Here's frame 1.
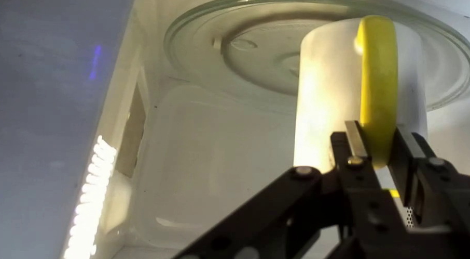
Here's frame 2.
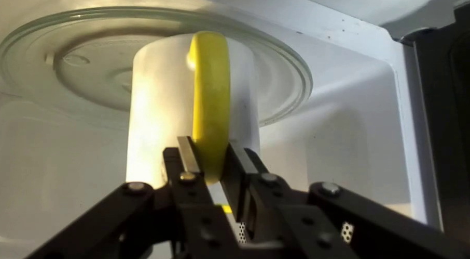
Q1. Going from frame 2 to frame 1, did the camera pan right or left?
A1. left

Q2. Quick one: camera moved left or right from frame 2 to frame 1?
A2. left

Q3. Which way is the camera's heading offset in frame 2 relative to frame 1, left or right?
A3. right

